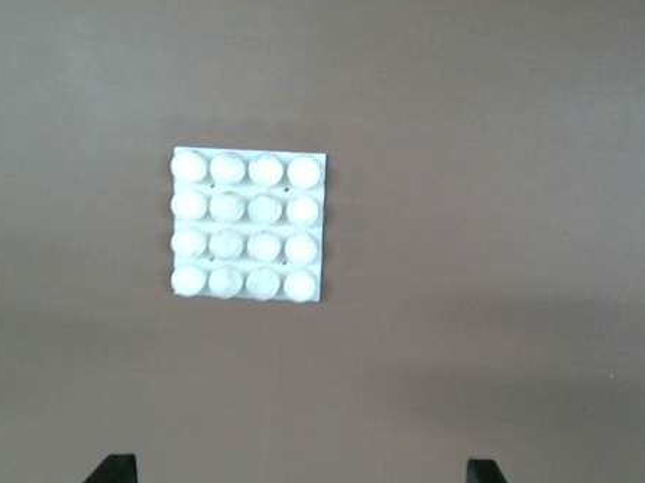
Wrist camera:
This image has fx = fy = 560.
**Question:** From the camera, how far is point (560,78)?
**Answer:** Roughly 458 mm from the viewpoint.

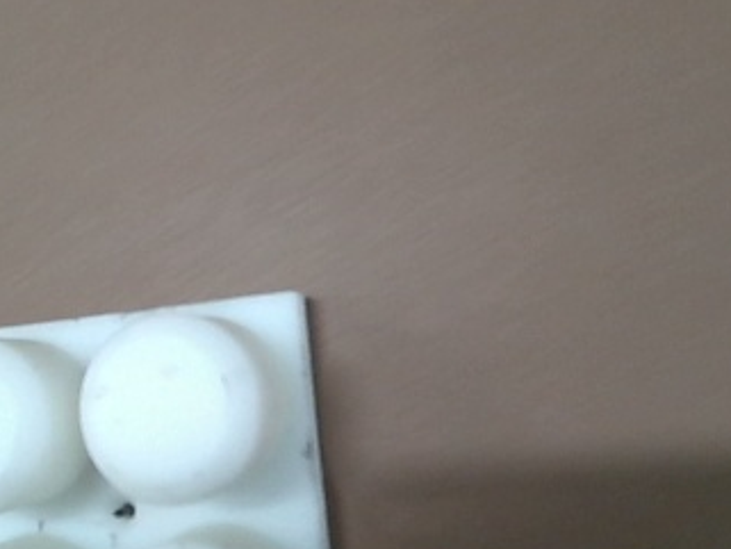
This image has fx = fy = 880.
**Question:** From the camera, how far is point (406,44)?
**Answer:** Roughly 144 mm from the viewpoint.

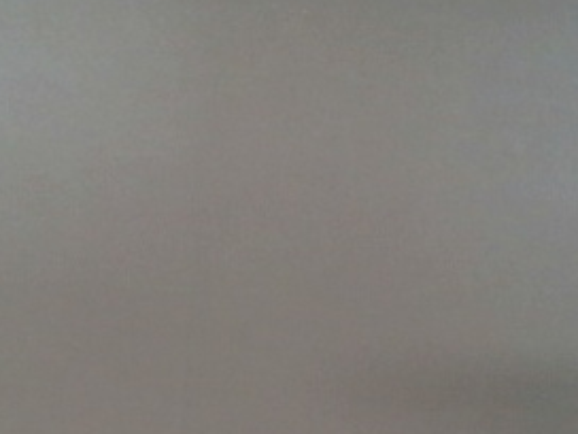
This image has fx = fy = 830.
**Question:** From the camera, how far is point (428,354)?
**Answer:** Roughly 558 mm from the viewpoint.

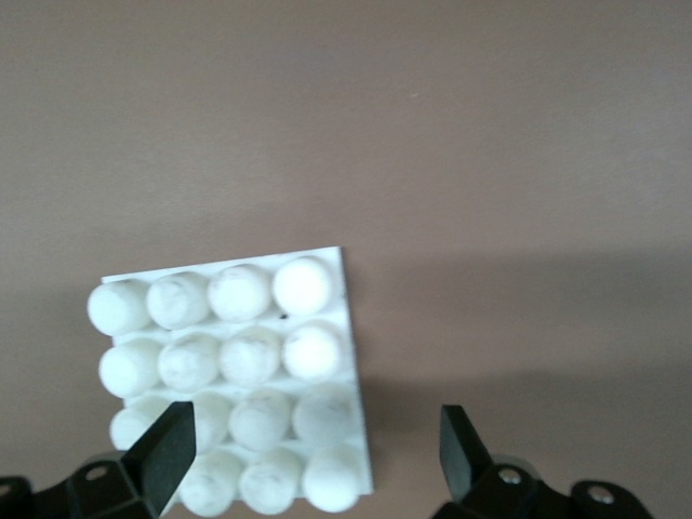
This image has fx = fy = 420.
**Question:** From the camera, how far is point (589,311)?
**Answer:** Roughly 194 mm from the viewpoint.

